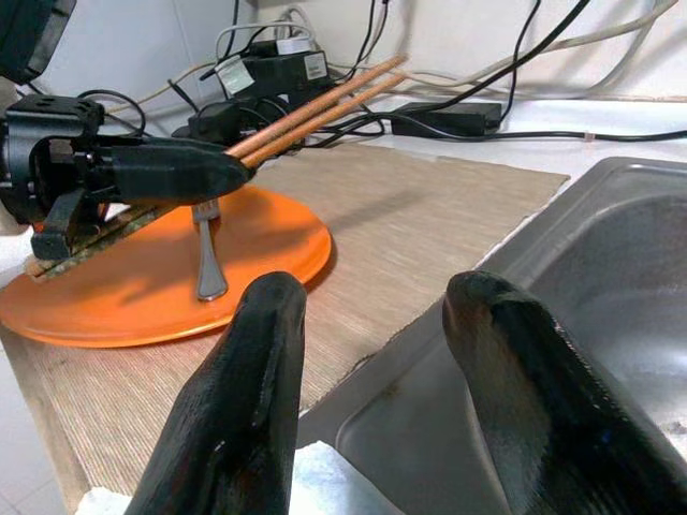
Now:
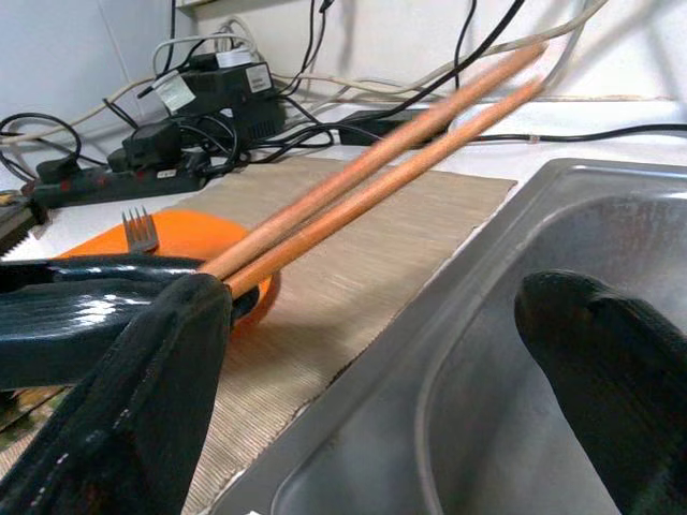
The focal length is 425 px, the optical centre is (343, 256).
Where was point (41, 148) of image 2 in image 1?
[109, 123]
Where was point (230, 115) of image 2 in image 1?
[286, 100]
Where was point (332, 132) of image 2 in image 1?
[383, 122]
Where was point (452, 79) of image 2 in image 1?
[509, 74]
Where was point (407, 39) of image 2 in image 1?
[466, 33]
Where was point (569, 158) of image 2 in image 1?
[625, 157]
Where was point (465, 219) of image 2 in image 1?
[516, 208]
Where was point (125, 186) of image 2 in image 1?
hidden
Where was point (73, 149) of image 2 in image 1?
[138, 126]
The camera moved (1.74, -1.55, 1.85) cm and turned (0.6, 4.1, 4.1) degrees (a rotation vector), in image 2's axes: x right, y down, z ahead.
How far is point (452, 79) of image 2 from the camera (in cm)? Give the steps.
In image 1: (509, 74)
Lens distortion: small
Corrected for the turn = (509, 74) rotated by (-0.6, -4.1, -4.1) degrees = (461, 73)
Parallax in x = 461 - 452 = 9 px, too small to triangulate
Depth ≈ 46.7 cm
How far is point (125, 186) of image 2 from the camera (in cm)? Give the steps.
In image 1: hidden, so can't triangulate
Depth ≈ 53.6 cm
